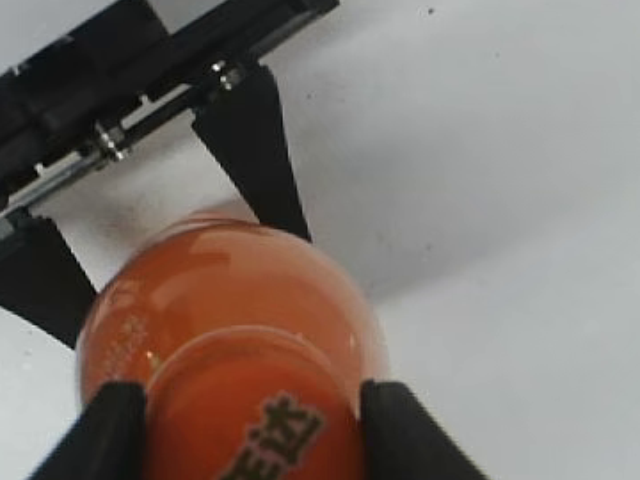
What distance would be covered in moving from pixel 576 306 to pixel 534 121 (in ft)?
0.250

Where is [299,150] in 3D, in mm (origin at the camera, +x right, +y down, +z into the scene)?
(-8, -35, 344)

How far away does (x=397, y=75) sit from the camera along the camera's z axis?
1.143 ft

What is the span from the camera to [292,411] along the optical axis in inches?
4.04

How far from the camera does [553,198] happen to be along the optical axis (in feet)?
1.171

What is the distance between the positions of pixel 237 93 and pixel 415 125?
0.414 feet

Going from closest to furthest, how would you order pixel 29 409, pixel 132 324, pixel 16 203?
pixel 132 324, pixel 16 203, pixel 29 409

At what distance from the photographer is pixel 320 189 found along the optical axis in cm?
34.6

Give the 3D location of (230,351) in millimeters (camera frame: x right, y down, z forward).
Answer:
(-11, 14, 107)

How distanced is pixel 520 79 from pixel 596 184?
5.2 cm

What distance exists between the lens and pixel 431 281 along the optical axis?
352 millimetres

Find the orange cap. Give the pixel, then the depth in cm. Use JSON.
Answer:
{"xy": [253, 477], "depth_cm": 10.1}

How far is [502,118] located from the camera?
1.161 ft

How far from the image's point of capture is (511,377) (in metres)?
0.357

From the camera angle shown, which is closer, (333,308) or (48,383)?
(333,308)

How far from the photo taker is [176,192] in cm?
33.8

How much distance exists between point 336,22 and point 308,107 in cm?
3.5

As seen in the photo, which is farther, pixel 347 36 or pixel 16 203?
pixel 347 36
